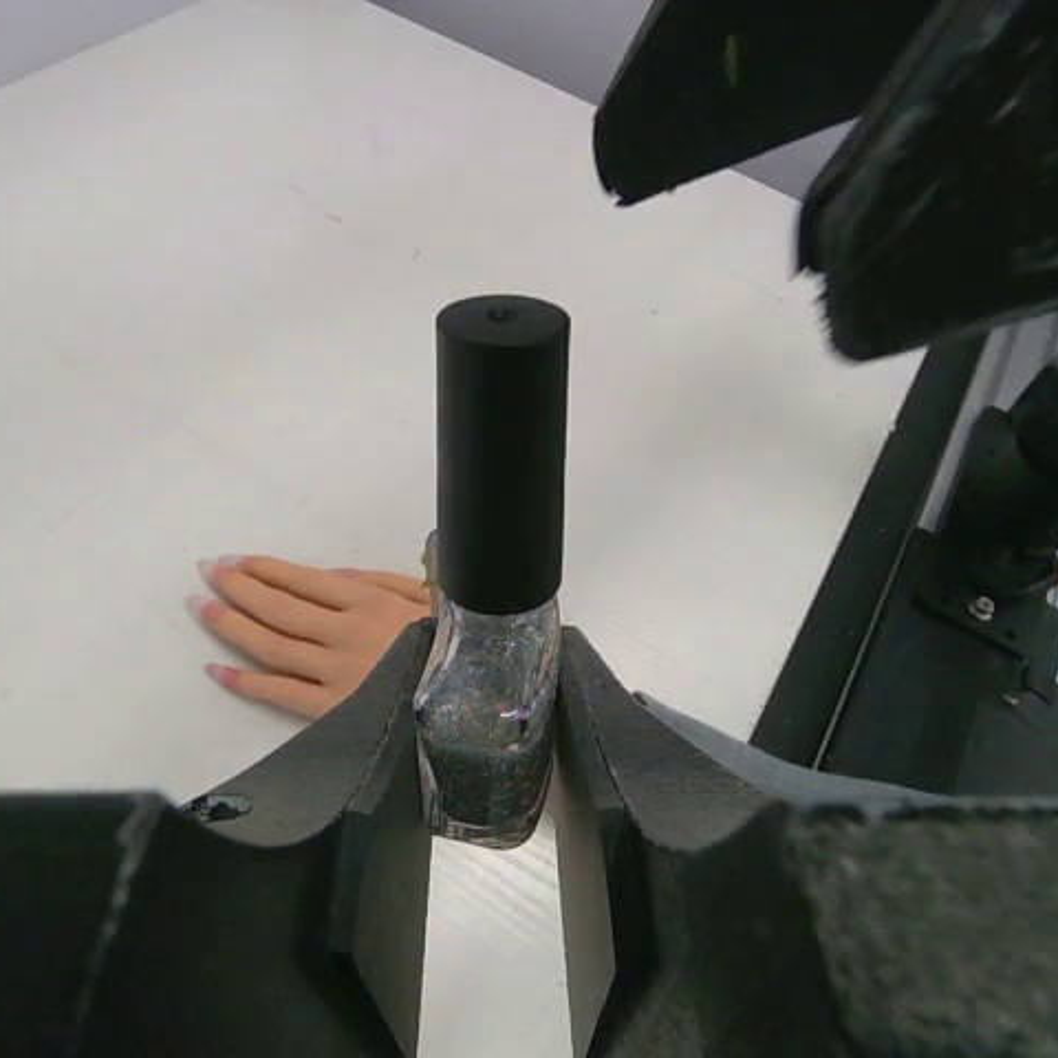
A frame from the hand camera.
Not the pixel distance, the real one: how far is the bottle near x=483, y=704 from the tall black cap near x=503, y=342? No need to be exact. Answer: It's about 4 cm.
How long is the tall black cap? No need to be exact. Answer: Around 4 cm long.
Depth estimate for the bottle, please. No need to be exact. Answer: The camera is 10 cm from the bottle.
